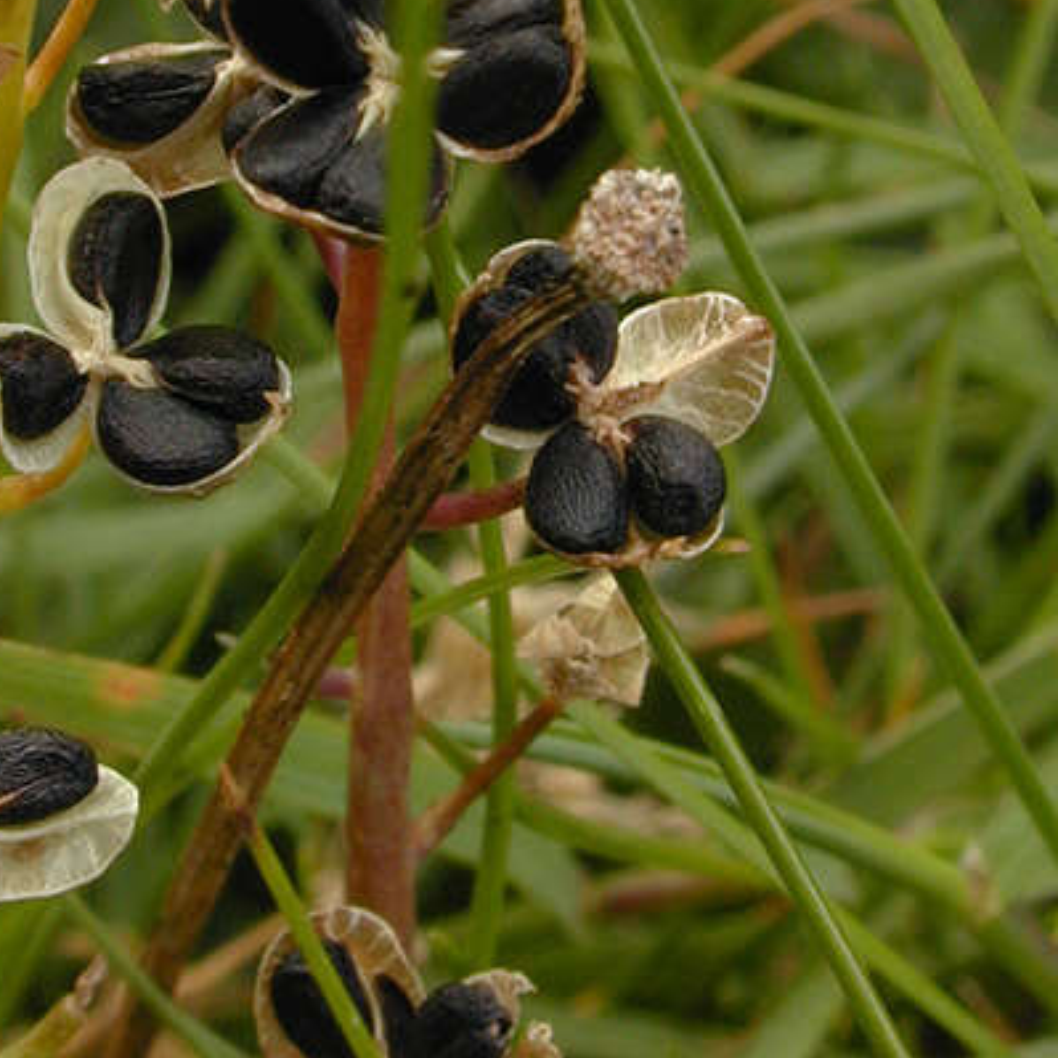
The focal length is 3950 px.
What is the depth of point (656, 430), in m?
0.086
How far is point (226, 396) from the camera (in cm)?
8.6
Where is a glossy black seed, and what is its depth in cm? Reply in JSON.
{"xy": [552, 351], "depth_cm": 8.6}
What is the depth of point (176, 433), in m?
0.086
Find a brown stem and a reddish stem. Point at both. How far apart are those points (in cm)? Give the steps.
Brown stem: pixel (266, 749), depth ≈ 9.2 cm
Reddish stem: pixel (377, 656), depth ≈ 9.4 cm
Offset across the image ≈ 0.3 cm
Depth offset = 9.4 − 9.2 = 0.2 cm
Total distance = √(offset across the image² + depth offset²) = √(0.3² + 0.2²) = 0.4 cm
